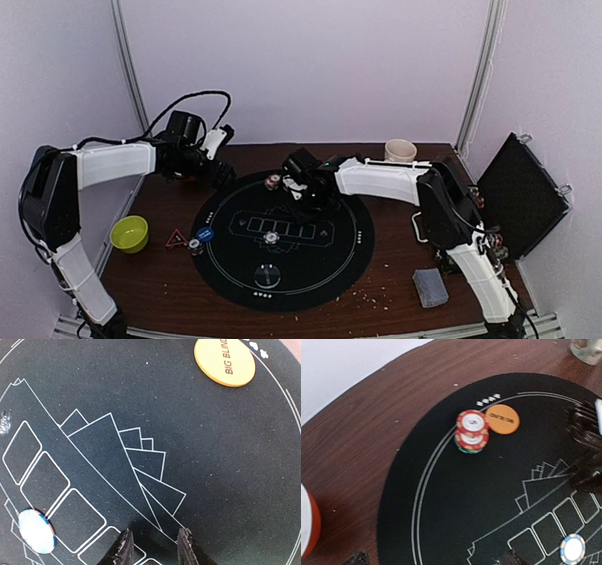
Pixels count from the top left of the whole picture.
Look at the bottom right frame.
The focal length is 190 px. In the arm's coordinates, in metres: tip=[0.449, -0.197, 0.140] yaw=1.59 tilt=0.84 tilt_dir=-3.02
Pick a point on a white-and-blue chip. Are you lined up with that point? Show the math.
White-and-blue chip: pixel (572, 549)
Going straight down, the gripper lands at: (448, 551)
Offset right in the picture ≈ 0.159 m
Offset up in the picture ≈ -0.014 m
Picture right, in the arm's axes = (cos(yaw), sin(yaw)) = (cos(1.59), sin(1.59)) = (-0.019, 1.000)
Picture up, in the arm's axes = (-sin(yaw), cos(yaw)) = (-1.000, -0.019)
Move = offset right * picture right + offset up * picture up = 0.159 * (-0.019, 1.000) + (-0.014) * (-1.000, -0.019) = (0.011, 0.159) m
New position = tip + move = (0.449, -0.197) + (0.011, 0.159) = (0.460, -0.038) m
Length of the move = sqrt(0.011^2 + 0.159^2) = 0.159 m
Lined up (within 0.02 m)? 0.159 >= 0.02, so no
